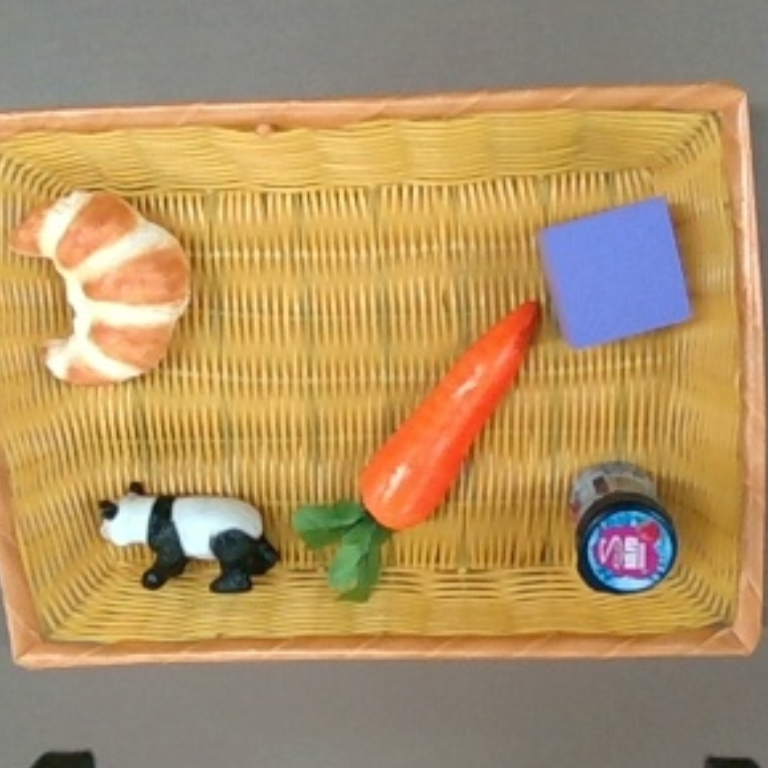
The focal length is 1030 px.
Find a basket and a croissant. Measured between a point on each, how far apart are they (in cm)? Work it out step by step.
Basket: pixel (358, 234), depth ≈ 55.6 cm
Croissant: pixel (123, 266), depth ≈ 51.4 cm
Difference across the image ≈ 11.6 cm
Depth difference = 55.6 − 51.4 = 4.2 cm
Total distance = √(difference across the image² + depth difference²) = √(11.6² + 4.2²) = 12.3 cm
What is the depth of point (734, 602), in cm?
52.2
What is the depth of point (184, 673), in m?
0.610
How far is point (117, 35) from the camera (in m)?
0.545
